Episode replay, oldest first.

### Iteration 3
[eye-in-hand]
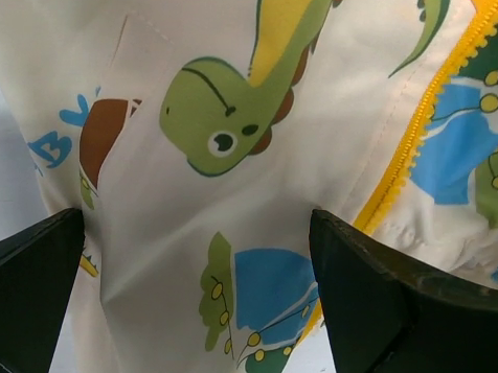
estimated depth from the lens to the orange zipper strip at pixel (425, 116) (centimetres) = 14.7
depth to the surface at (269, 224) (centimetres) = 15.6
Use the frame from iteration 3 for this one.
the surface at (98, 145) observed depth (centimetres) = 12.7

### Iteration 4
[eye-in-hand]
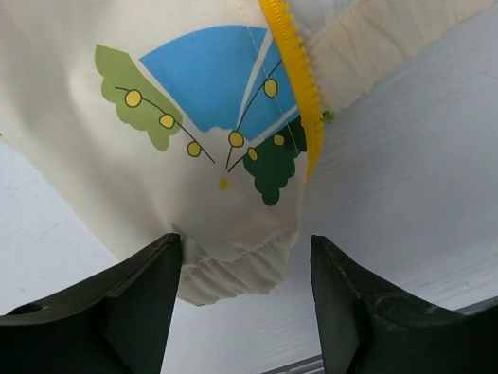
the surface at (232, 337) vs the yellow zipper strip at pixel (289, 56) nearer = yellow zipper strip at pixel (289, 56)
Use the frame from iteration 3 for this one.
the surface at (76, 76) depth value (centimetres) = 11.7
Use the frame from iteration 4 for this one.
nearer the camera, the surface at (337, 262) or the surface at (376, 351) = surface at (376, 351)
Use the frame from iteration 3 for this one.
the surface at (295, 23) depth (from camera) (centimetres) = 11.7
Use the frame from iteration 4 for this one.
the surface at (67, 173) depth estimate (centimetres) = 14.7
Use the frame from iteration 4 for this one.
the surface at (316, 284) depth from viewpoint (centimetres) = 12.9
